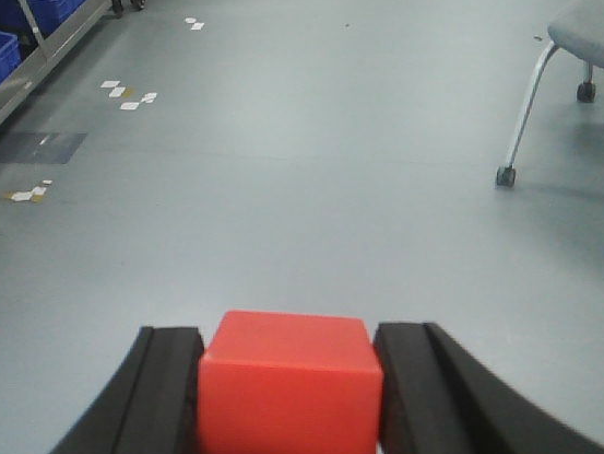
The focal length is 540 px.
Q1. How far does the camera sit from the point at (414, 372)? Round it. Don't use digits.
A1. Ten centimetres.

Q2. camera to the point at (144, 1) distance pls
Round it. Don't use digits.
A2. Two hundred sixty-five centimetres.

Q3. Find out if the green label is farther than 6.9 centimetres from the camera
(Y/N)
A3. Not found.

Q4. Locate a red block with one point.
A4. (291, 409)

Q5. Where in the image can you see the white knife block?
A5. Not visible.

